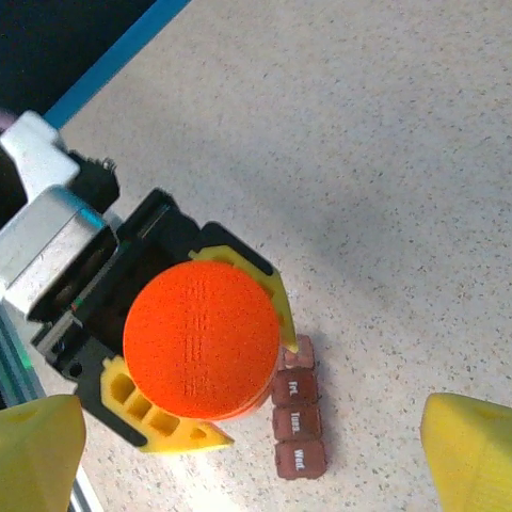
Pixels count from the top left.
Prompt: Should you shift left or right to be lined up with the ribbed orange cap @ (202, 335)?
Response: It's left for the ribbed orange cap @ (202, 335).

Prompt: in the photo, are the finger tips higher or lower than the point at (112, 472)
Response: In the photo, the finger tips appear higher than the point at (112, 472).

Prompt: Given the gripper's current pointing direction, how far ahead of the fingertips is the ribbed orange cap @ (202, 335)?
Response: The ribbed orange cap @ (202, 335) is 36mm ahead.

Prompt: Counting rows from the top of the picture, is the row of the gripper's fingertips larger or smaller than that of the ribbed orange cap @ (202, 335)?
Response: The row number is larger for the gripper's fingertips.

